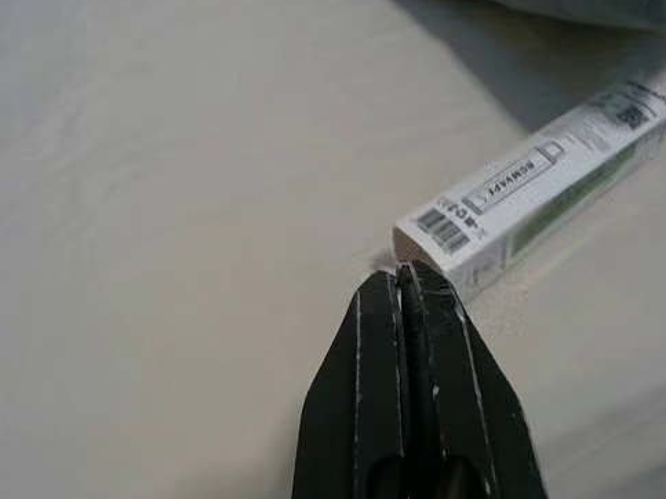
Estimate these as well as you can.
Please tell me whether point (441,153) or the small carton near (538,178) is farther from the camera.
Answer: Point (441,153)
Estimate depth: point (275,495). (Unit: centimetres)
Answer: 21.7 centimetres
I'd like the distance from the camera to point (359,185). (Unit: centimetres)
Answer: 28.1 centimetres
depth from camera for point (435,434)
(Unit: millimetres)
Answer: 68 millimetres
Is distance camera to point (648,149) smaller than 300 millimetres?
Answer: Yes
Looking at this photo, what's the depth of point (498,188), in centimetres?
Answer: 22.6 centimetres
